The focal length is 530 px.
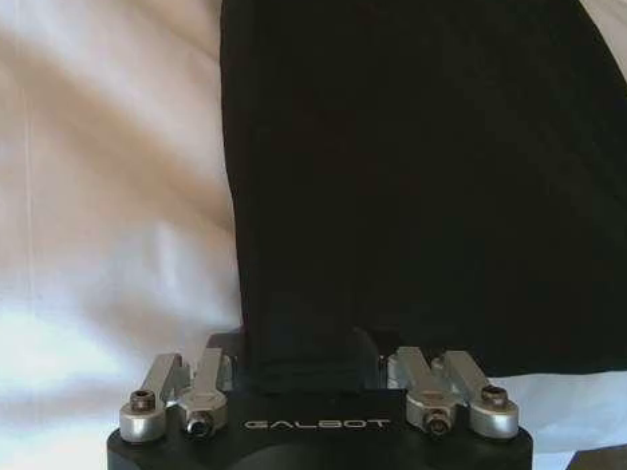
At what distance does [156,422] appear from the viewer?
12.7 cm

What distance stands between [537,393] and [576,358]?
7.1cm

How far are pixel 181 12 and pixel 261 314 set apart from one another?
16.6 centimetres

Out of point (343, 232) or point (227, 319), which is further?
point (343, 232)

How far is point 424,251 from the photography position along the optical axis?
28.3cm

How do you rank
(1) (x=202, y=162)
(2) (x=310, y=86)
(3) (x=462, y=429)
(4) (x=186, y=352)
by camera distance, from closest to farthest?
(3) (x=462, y=429), (4) (x=186, y=352), (1) (x=202, y=162), (2) (x=310, y=86)

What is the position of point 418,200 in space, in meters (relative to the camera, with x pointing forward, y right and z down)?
(0.298, 0.058, -0.019)

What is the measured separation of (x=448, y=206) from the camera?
0.310 m

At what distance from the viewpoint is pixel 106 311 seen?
0.182m

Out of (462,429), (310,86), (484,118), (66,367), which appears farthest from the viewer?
(484,118)

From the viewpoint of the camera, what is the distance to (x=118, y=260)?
19.1 centimetres

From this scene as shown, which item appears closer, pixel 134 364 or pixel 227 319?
pixel 134 364

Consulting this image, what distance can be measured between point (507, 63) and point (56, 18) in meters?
0.350

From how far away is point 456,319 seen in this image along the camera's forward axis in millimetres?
282

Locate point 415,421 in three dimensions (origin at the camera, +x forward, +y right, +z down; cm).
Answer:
(13.6, 2.6, 4.7)

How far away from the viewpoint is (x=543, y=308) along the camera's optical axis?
0.325 m

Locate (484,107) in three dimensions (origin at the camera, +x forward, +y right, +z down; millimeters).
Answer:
(379, 120, -90)

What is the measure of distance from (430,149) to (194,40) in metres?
0.152

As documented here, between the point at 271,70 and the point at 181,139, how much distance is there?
2.67 inches

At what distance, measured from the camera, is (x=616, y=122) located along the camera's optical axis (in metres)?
0.501

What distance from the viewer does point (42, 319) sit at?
0.557ft

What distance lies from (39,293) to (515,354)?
250 mm
